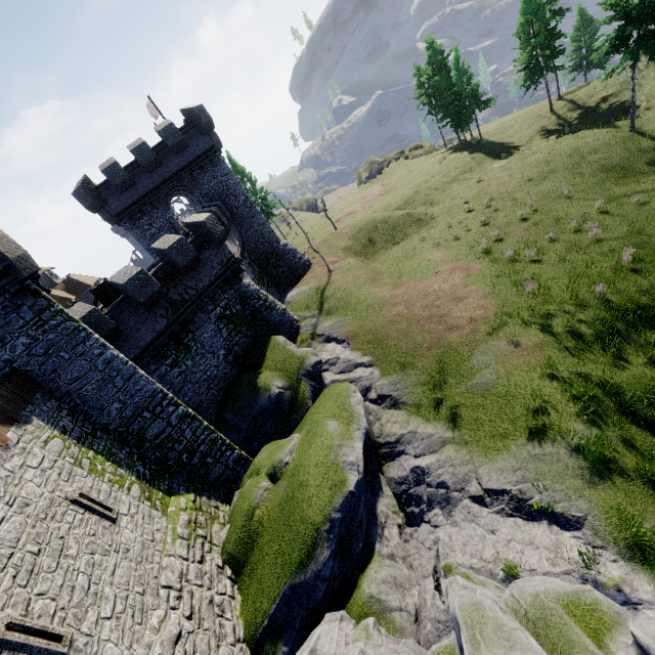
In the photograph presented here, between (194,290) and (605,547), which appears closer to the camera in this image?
(605,547)

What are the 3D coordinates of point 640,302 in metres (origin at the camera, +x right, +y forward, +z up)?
(14.30, 14.98, 1.15)

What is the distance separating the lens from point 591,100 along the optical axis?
36.5 meters

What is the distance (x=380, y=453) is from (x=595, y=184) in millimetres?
24495

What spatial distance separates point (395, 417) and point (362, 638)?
27.8ft

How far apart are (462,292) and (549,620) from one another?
15.4 metres

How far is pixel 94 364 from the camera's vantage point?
1216 cm

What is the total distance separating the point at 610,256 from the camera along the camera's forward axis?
17.9m

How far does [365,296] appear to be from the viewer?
2325 centimetres

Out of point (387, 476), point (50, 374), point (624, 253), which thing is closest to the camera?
point (50, 374)

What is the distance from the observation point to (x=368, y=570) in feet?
35.0

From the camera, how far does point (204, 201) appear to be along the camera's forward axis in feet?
91.3

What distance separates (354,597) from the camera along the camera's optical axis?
10000 millimetres

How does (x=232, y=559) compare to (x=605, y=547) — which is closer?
(x=605, y=547)

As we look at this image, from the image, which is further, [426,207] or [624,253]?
[426,207]

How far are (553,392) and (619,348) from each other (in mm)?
4208

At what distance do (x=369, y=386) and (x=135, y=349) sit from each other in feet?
41.6

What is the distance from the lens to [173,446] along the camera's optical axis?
14047mm

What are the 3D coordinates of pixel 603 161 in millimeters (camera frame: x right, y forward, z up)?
(20884, 24797, 12592)

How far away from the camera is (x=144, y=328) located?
17750 millimetres

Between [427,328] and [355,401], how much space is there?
5.70m

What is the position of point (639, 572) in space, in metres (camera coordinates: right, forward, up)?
(6.98, 7.34, -5.49)

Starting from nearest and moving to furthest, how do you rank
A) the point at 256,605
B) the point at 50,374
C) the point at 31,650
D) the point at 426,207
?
1. the point at 31,650
2. the point at 256,605
3. the point at 50,374
4. the point at 426,207
